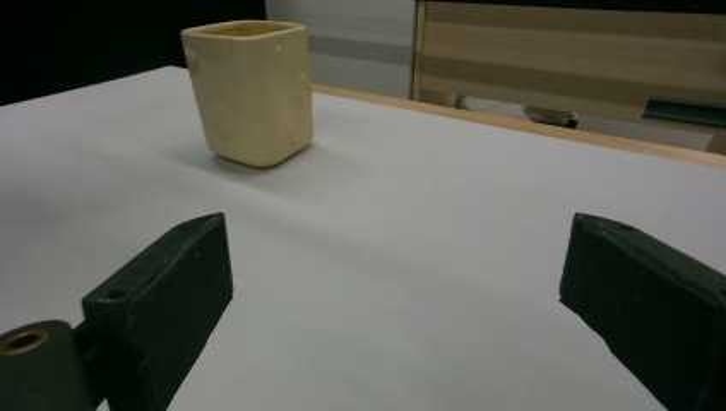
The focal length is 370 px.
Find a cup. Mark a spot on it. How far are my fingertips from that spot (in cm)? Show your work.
Where the fingertips would meet: pixel (391, 226), depth ~ 11.2 cm
Cup: pixel (247, 91), depth ~ 28.5 cm
Ahead = object depth - fingertip depth = 28.5 - 11.2 = 17.3 cm
Right of the fingertips ~ -9.7 cm
Down from the fingertips ~ -9.3 cm
Distance = sqrt(ahead**2 + right**2 + down**2) = sqrt(17.3**2 + (-9.7)**2 + (-9.3)**2) = 21.9 cm
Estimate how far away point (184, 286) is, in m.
0.07
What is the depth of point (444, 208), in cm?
27.8
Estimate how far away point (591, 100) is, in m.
1.26
